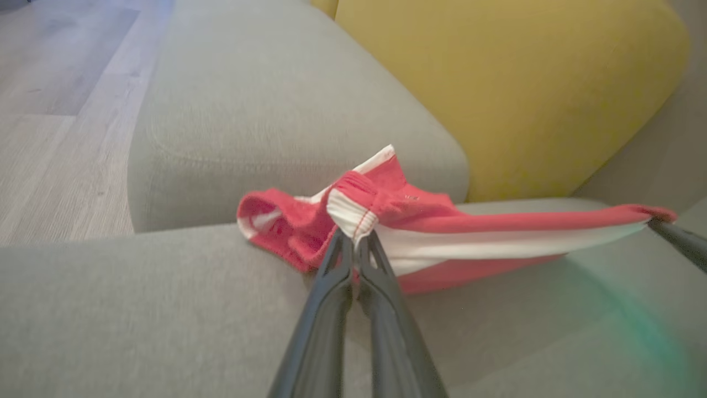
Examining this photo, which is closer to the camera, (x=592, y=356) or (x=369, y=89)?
(x=592, y=356)

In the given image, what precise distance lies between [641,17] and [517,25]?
0.180m

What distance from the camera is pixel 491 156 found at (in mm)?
549

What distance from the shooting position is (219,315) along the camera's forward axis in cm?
15.6

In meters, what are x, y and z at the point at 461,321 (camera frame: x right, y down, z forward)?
(0.077, 0.080, 0.193)

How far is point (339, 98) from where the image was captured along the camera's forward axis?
17.92 inches

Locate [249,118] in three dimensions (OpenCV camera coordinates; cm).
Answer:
(-13.8, -12.2, 35.3)

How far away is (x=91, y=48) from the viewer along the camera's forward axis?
1046 millimetres

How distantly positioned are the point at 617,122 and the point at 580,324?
490mm

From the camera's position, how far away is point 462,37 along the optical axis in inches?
23.11

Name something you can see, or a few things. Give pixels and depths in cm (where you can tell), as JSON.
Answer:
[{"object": "garment", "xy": [442, 221]}, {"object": "yellow back cushion", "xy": [525, 83], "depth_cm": 47.6}, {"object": "armrest", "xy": [265, 110], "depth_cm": 37.2}]

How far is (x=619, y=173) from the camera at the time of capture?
1.970ft

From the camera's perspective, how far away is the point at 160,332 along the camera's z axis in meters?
0.141

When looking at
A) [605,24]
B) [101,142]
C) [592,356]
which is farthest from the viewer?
[101,142]

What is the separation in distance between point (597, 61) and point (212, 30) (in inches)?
27.35

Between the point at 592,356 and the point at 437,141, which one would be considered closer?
the point at 592,356

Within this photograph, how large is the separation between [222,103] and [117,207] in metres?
0.461

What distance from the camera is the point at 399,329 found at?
0.215 ft
